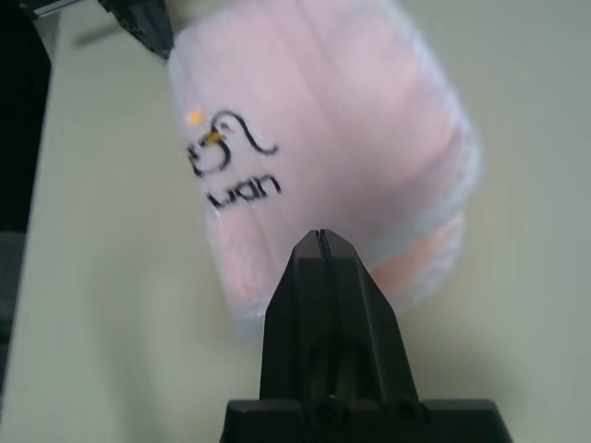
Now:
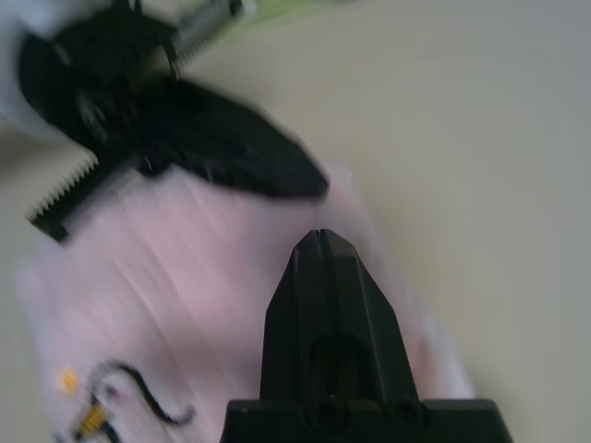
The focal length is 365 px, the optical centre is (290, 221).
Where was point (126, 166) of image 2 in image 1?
out of view
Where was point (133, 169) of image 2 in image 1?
out of view
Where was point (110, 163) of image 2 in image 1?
out of view
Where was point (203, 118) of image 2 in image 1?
out of view
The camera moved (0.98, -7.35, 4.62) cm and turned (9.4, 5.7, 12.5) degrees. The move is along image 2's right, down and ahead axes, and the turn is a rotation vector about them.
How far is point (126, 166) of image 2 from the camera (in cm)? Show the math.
Match in image 1: out of view, so can't triangulate
Depth by eye ≈ 13.3 cm
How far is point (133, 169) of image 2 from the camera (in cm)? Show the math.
Match in image 1: out of view, so can't triangulate
Depth by eye ≈ 13.7 cm
